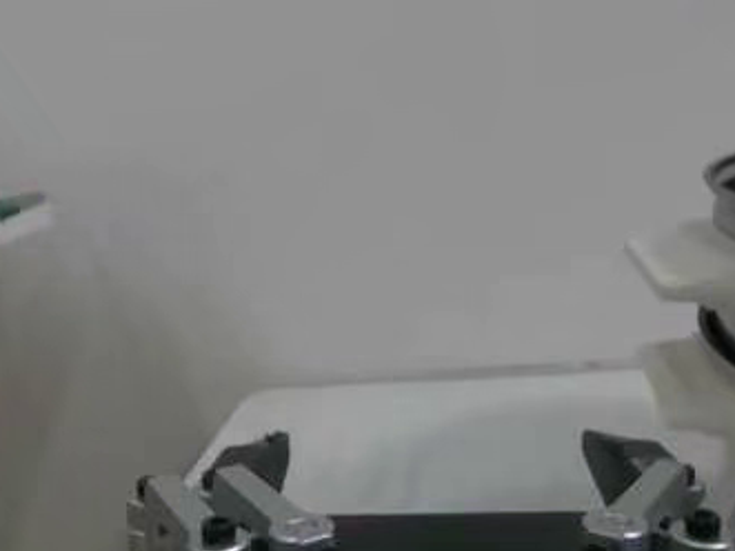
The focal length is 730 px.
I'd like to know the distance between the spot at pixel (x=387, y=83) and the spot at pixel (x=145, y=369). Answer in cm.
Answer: 37.6
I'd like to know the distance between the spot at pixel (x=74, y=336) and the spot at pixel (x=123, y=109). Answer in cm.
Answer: 23.8
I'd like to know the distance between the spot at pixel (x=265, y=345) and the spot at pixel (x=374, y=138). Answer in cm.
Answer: 22.8
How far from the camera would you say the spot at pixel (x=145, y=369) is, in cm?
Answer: 75.1
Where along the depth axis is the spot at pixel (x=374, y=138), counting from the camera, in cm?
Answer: 64.5
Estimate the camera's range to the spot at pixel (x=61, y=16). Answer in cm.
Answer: 66.4
